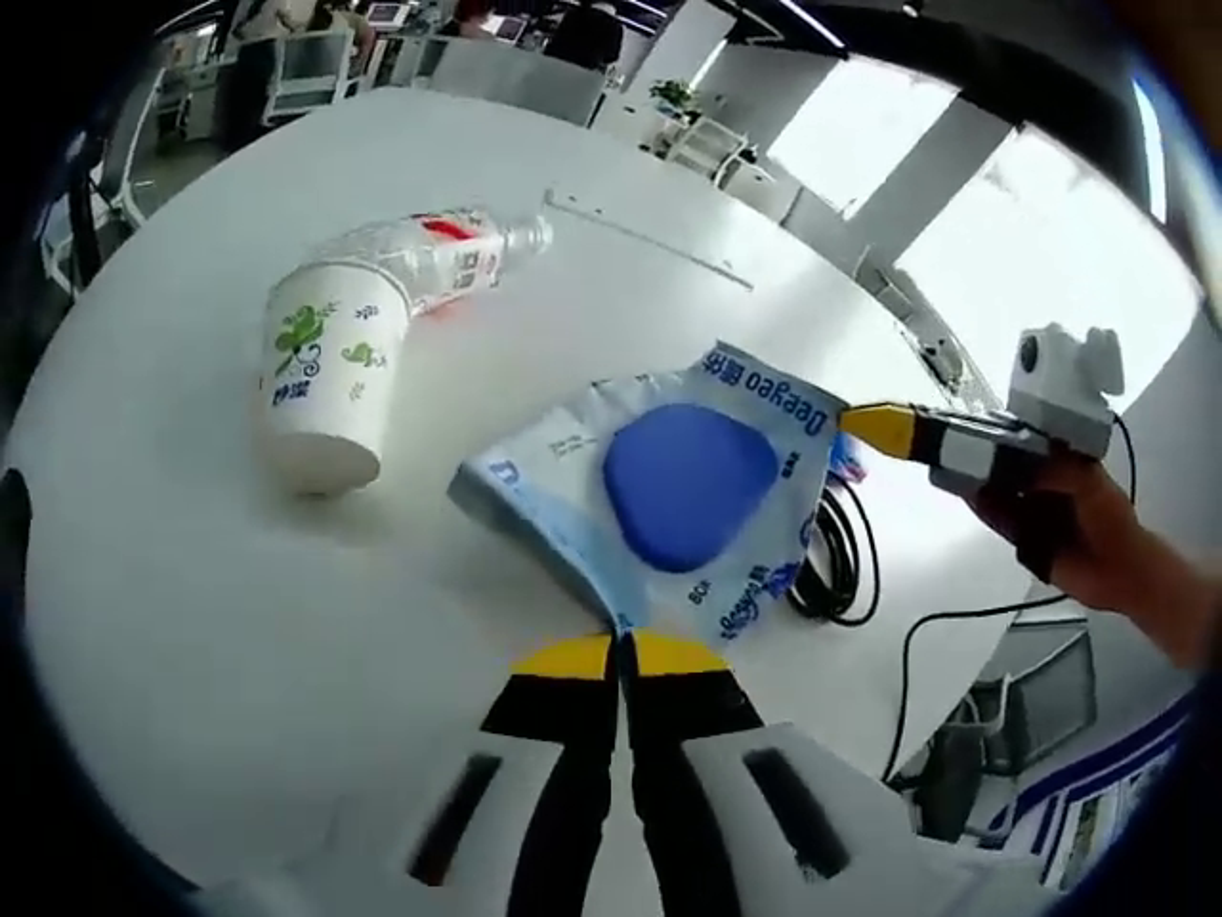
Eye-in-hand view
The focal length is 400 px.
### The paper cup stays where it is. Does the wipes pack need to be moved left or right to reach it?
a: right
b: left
b: left

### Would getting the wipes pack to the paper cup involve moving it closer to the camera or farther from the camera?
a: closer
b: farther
a: closer

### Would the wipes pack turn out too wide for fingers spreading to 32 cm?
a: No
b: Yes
a: No

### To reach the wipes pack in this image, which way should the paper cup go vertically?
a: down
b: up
a: down

